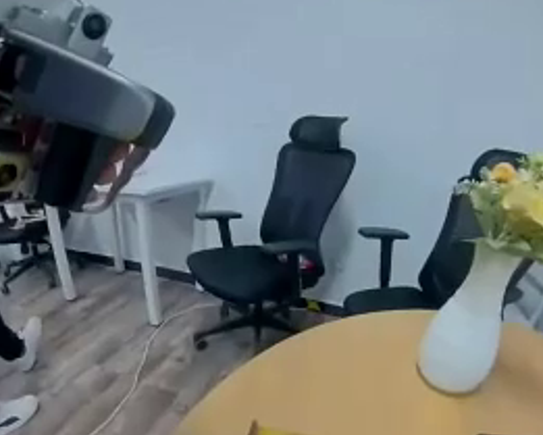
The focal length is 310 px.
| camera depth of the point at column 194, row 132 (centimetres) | 201.7 |
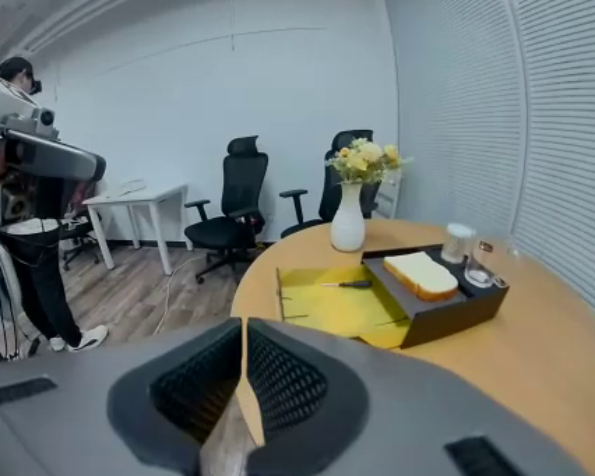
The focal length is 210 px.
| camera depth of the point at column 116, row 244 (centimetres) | 213.2 |
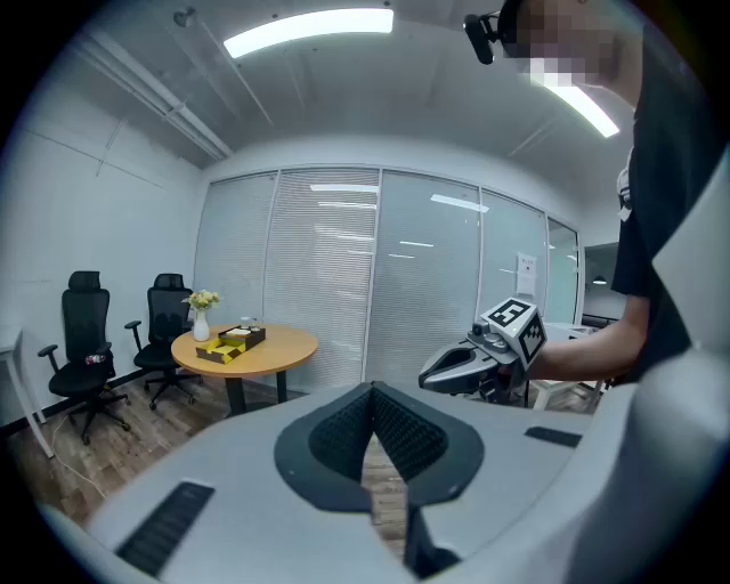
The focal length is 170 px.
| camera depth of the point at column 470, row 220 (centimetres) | 155.9 |
